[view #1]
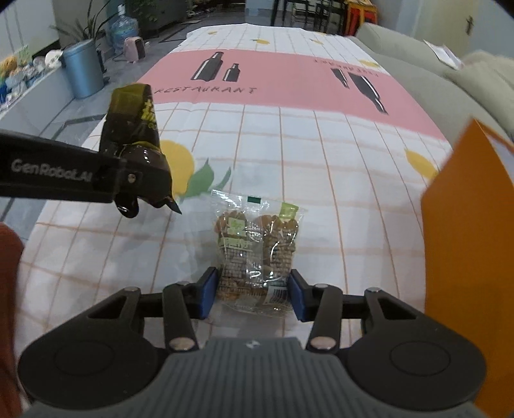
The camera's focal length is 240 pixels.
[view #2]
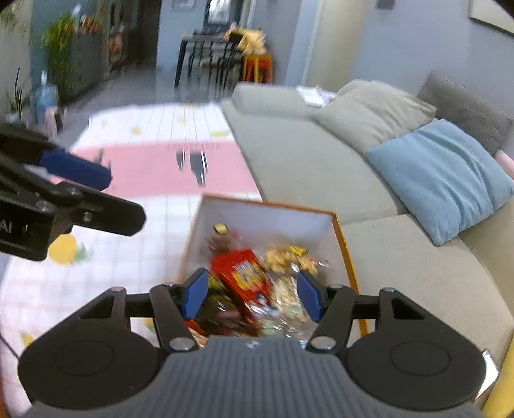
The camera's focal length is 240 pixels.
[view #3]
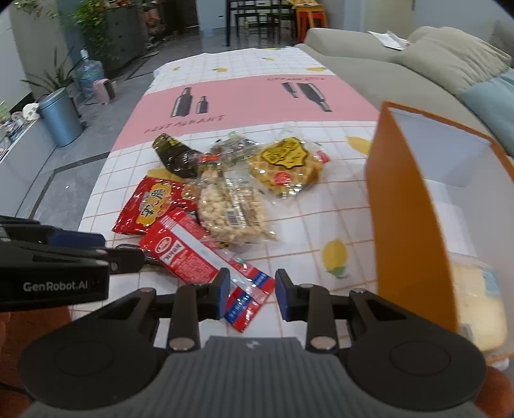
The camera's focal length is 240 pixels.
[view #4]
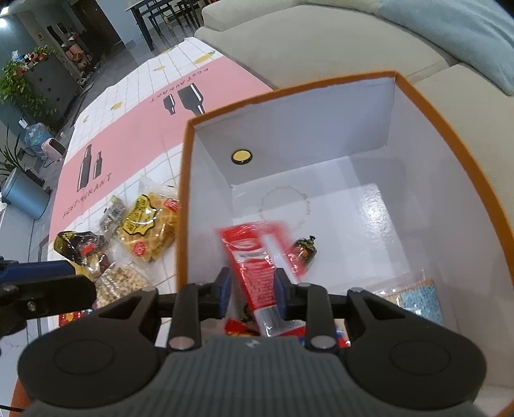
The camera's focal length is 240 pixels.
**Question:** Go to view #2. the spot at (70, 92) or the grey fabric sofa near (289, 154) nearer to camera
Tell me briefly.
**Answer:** The grey fabric sofa near (289, 154) is closer to the camera.

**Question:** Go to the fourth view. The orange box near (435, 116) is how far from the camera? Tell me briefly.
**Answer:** 13.8 centimeters or so.

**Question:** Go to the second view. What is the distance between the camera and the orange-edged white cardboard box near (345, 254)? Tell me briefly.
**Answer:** Estimated at 31.1 centimeters.

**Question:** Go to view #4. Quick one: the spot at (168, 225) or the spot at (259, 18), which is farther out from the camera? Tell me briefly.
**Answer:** The spot at (259, 18).

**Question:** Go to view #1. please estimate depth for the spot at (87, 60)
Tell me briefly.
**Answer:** About 100.7 centimeters.

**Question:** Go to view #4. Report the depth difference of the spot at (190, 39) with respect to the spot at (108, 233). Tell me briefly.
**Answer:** It's 41.2 centimeters farther away.

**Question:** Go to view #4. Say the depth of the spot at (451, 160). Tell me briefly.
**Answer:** About 13.3 centimeters.

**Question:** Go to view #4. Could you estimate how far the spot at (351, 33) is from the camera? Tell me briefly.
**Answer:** About 41.5 centimeters.

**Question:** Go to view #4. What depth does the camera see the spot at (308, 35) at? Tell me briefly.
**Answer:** 45.7 centimeters, roughly.

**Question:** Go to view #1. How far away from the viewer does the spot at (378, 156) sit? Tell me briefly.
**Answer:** Approximately 25.6 centimeters.

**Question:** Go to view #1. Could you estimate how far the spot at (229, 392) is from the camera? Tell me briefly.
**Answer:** Depth: 3.9 centimeters.

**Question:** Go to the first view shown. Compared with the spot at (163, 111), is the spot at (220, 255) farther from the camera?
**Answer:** no

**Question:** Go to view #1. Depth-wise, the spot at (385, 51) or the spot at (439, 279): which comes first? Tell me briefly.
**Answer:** The spot at (439, 279) sits closer.

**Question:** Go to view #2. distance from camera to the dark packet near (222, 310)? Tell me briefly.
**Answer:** That's 27.4 centimeters.

